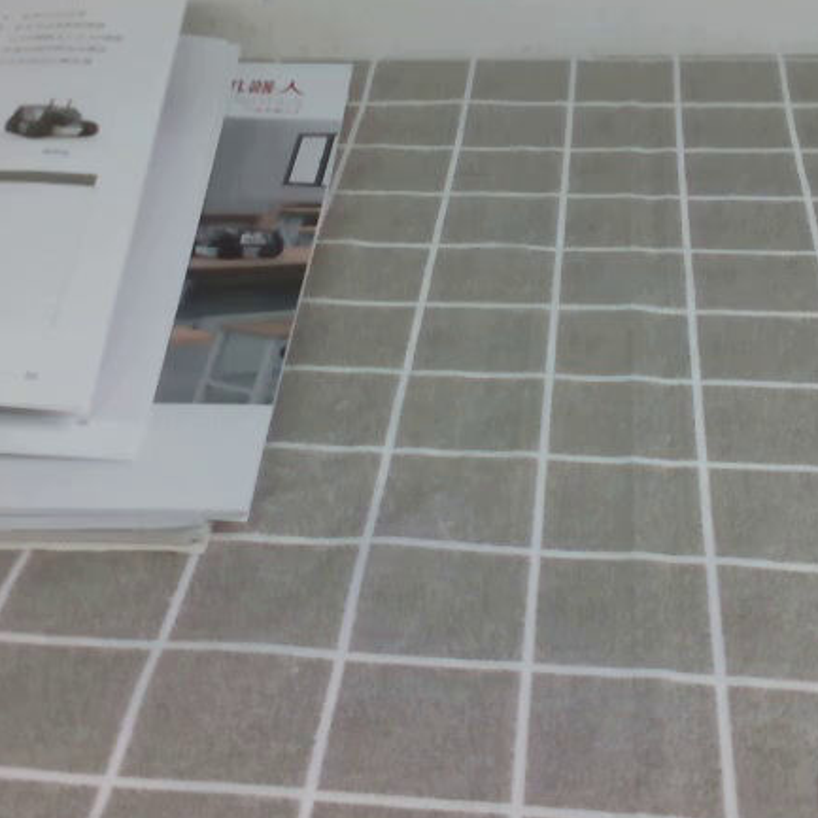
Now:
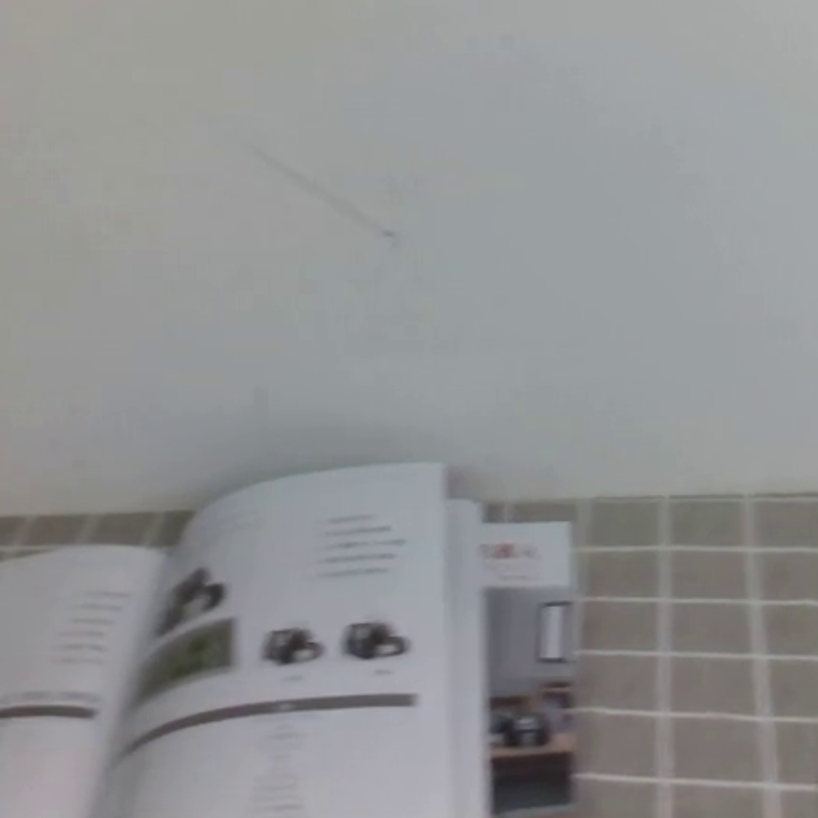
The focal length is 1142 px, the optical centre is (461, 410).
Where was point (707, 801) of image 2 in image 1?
[474, 324]
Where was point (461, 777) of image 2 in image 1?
[145, 269]
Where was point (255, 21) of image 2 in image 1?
out of view
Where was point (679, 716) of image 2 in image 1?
[453, 247]
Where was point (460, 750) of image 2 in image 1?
[149, 245]
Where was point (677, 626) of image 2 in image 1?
[468, 170]
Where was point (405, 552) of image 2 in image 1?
[116, 47]
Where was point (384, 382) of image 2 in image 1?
out of view
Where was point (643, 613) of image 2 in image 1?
[429, 159]
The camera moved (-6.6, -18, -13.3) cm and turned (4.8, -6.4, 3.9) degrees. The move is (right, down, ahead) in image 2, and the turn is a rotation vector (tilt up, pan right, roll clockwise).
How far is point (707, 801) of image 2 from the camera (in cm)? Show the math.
In image 1: (474, 324)
Lens distortion: small
With the camera's turn undone = (474, 324) rotated by (-4.8, 6.4, -3.9) degrees = (599, 415)
Shift in y = 415 - 801 = -386 px
Pixels from centre = 415 - 410 = 5 px
Depth = (focal length · move down - pixels from centre · move ahead) / shift = (1142 · (-18) - 5 · (-13.3)) / (-386) = (-20556 - (-66.5)) / (-386) = -20489.5 / (-386) = 53.1 cm
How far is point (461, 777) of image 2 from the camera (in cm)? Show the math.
In image 1: (145, 269)
Lens distortion: small
With the camera's turn undone = (145, 269) rotated by (-4.8, 6.4, -3.9) degrees = (275, 384)
Shift in y = 384 - 777 = -393 px
Pixels from centre = 384 - 410 = -26 px
Depth = (focal length · move down - pixels from centre · move ahead) / shift = (1142 · (-18) - (-26) · (-13.3)) / (-393) = (-20556 - 345.8) / (-393) = -20901.8 / (-393) = 53.2 cm
